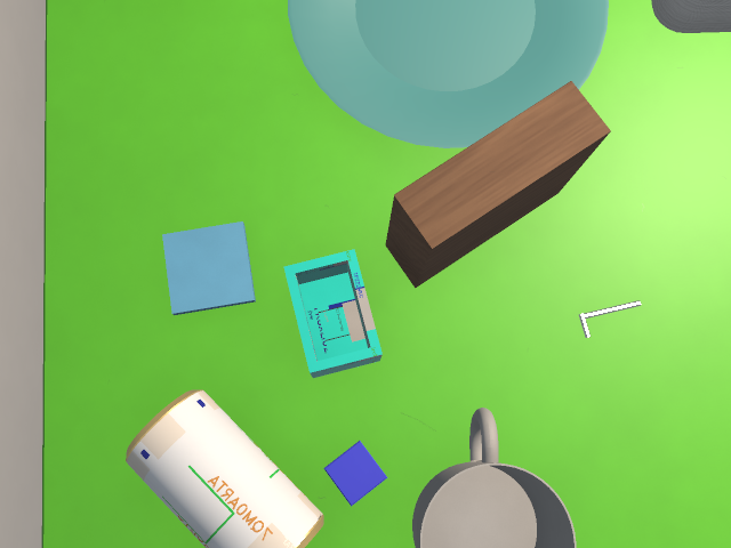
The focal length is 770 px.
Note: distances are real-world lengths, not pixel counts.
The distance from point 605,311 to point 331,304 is 197 millimeters.
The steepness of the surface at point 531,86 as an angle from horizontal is 18 degrees.
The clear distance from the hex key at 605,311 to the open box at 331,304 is 147 millimeters.
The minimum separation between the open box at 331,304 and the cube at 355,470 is 50 millimeters.
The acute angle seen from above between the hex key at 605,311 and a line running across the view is 13 degrees.
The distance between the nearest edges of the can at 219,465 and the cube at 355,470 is 17 millimeters.
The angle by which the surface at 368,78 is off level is 18 degrees.
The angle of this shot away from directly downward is 12 degrees.
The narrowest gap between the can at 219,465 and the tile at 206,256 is 61 millimeters.
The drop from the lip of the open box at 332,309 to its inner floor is 39 millimeters.
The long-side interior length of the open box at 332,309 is 61 millimeters.
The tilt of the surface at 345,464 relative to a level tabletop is 0 degrees.
